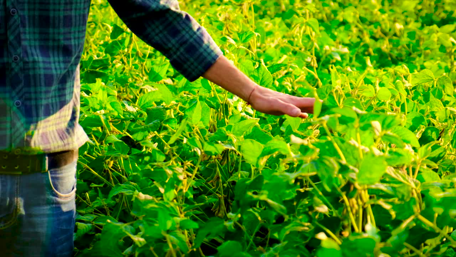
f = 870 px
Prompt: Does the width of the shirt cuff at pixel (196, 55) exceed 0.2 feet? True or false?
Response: true

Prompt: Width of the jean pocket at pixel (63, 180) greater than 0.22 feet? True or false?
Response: true

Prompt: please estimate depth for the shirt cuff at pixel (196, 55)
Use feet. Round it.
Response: 8 feet

